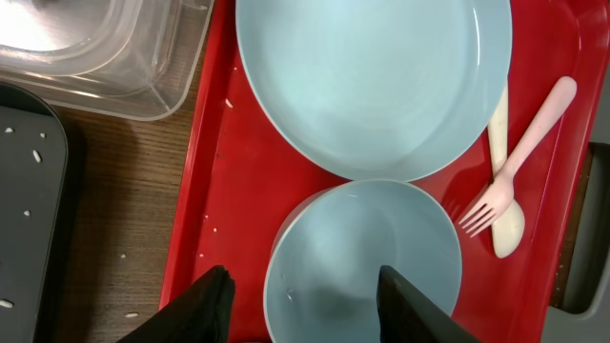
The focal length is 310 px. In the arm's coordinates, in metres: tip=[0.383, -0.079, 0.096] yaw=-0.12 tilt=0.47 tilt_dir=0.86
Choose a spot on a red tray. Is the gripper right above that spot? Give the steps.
Red tray: pixel (249, 179)
Going straight down, the gripper lands at: (259, 214)
Gap right in the picture ~ -0.007 m
Gap up in the picture ~ 0.022 m
Picture right, in the arm's axes = (cos(yaw), sin(yaw)) = (cos(-0.12), sin(-0.12)) = (0.993, -0.120)
Picture up, in the arm's axes = (-sin(yaw), cos(yaw)) = (0.120, 0.993)
Move = gap right * picture right + gap up * picture up = -0.007 * (0.993, -0.120) + 0.022 * (0.120, 0.993) = (-0.004, 0.023) m
Target = tip + move = (0.383, -0.079) + (-0.004, 0.023) = (0.379, -0.056) m
Length of the move = sqrt((-0.004)**2 + 0.023**2) = 0.023 m
Lined up (within 0.02 m)? 0.023 >= 0.02, so no
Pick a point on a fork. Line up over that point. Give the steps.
Fork: pixel (492, 204)
Going straight down, the gripper lands at: (259, 214)
Gap right in the picture ~ 0.165 m
Gap up in the picture ~ 0.003 m
Picture right, in the arm's axes = (cos(yaw), sin(yaw)) = (cos(-0.12), sin(-0.12)) = (0.993, -0.120)
Picture up, in the arm's axes = (-sin(yaw), cos(yaw)) = (0.120, 0.993)
Move = gap right * picture right + gap up * picture up = 0.165 * (0.993, -0.120) + 0.003 * (0.120, 0.993) = (0.164, -0.017) m
Target = tip + move = (0.383, -0.079) + (0.164, -0.017) = (0.547, -0.096) m
Length of the move = sqrt(0.164**2 + (-0.017)**2) = 0.165 m
Lined up to begin with (within 0.02 m)? 0.165 >= 0.02, so no
